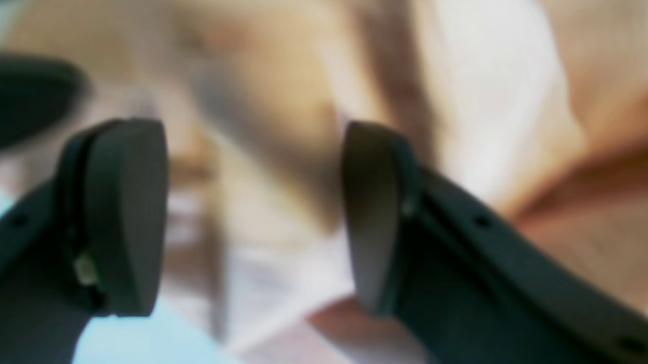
Need to know how much deeper point [1, 197] is than point [114, 235]. Report lengths in centimeters. No need to be exact. Just the number. -> 10
For point [27, 41] and point [398, 281], whose distance to the camera is larger? -> point [27, 41]
So how far is point [114, 235] from point [398, 281] in centimeters? No need to be exact. Just the number. -> 5
